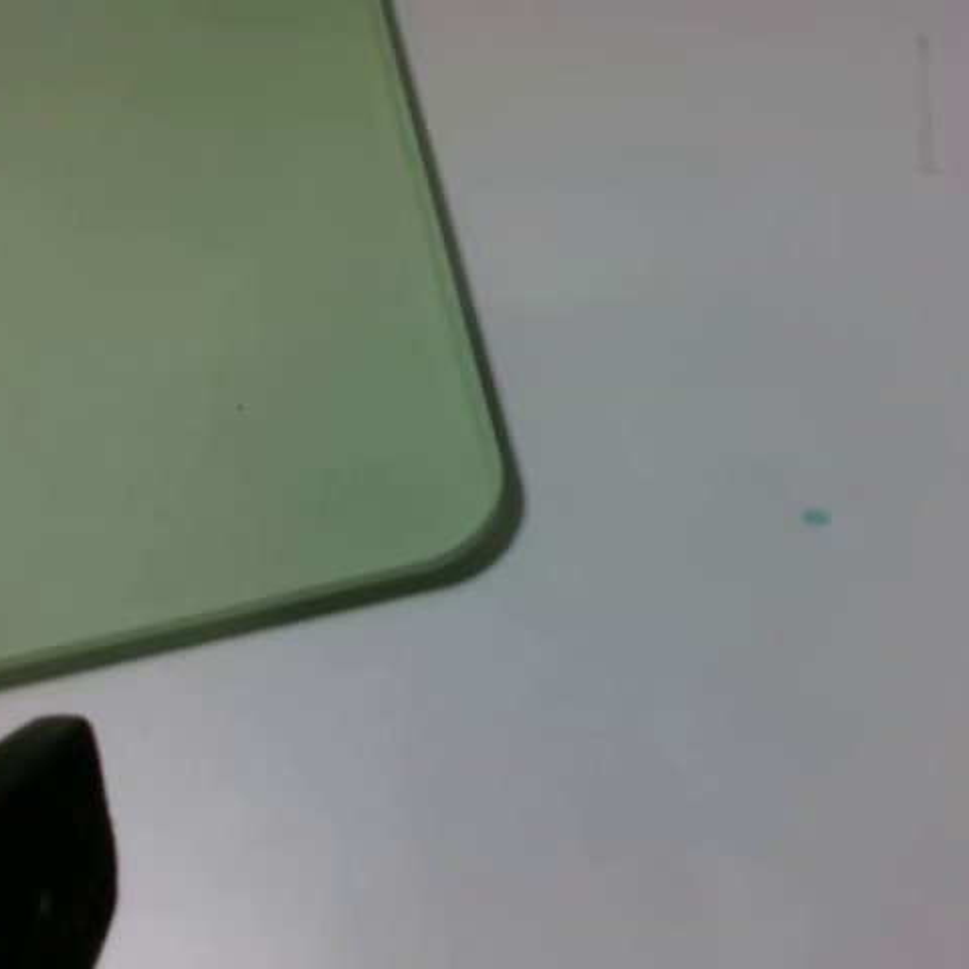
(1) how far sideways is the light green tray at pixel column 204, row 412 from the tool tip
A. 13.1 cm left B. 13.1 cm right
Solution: A
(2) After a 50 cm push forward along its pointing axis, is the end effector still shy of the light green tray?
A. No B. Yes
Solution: A
